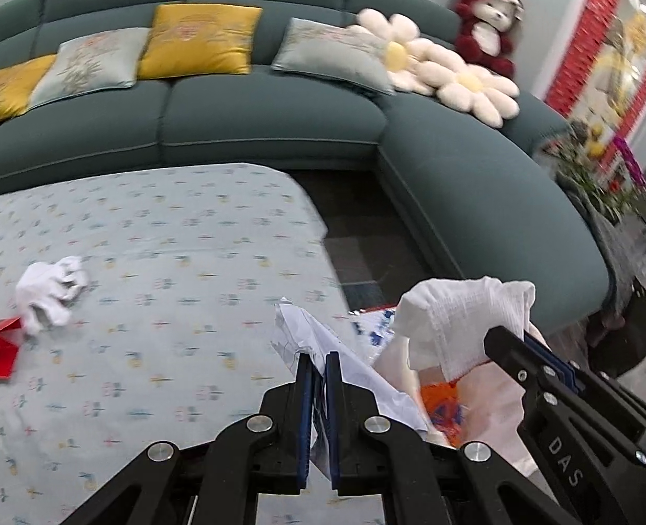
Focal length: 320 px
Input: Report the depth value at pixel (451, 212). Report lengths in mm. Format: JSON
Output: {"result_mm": 712}
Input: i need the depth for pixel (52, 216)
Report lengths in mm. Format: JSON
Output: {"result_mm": 354}
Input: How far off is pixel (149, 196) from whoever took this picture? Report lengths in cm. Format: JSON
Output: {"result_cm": 42.1}
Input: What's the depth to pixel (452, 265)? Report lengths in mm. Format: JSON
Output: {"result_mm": 697}
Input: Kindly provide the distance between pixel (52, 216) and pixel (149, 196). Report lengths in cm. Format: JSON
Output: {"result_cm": 16.6}
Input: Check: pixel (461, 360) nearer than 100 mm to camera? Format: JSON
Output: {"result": false}
